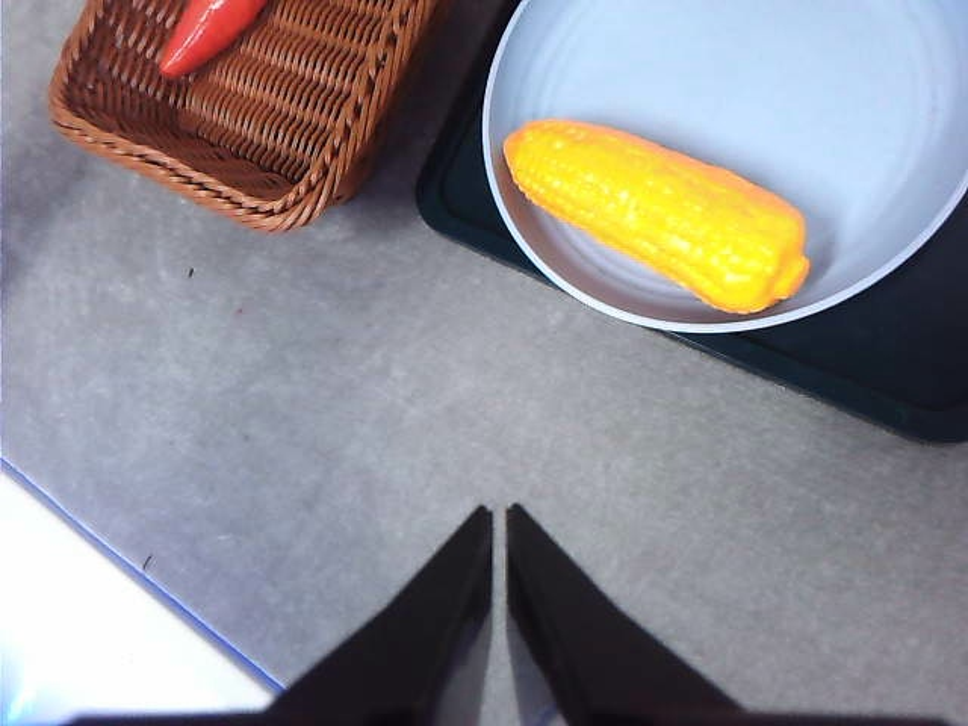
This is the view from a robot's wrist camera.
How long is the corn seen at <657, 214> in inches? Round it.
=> 5
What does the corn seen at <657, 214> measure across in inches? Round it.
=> 2
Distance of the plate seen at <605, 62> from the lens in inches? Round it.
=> 13
